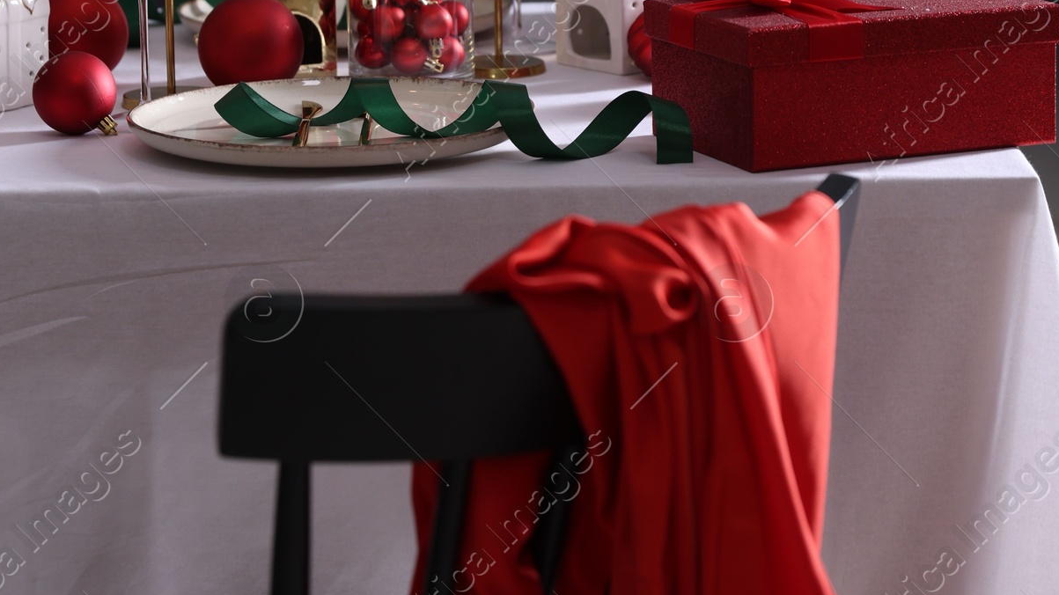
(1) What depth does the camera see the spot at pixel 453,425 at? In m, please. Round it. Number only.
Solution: 1.58
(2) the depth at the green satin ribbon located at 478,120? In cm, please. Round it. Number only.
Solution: 200
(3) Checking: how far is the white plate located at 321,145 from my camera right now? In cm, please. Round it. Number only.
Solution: 199
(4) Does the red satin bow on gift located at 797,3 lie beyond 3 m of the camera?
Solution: no
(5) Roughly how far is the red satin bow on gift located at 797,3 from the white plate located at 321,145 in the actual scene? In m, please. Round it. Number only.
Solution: 0.34
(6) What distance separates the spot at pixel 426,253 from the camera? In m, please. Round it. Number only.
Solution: 1.94
